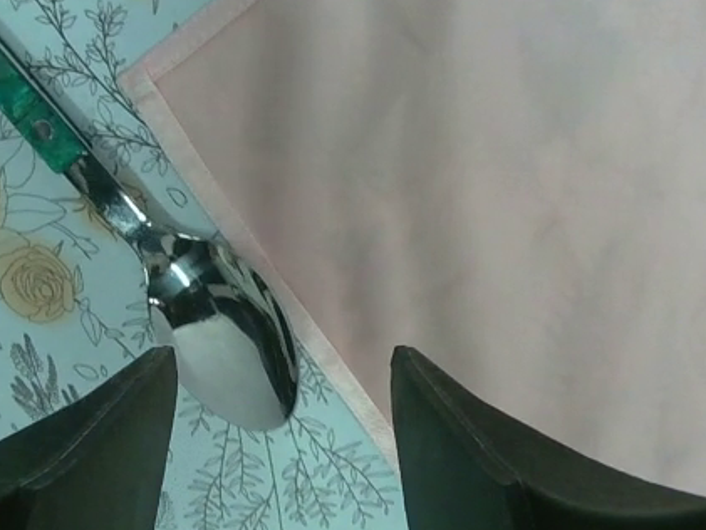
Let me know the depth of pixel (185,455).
22.6 centimetres

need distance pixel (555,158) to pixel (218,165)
9.8 centimetres

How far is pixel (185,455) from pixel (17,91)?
13.1 centimetres

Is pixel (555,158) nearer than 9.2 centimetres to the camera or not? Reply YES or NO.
NO

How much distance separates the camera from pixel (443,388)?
11.6 centimetres

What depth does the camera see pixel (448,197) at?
19.9 centimetres

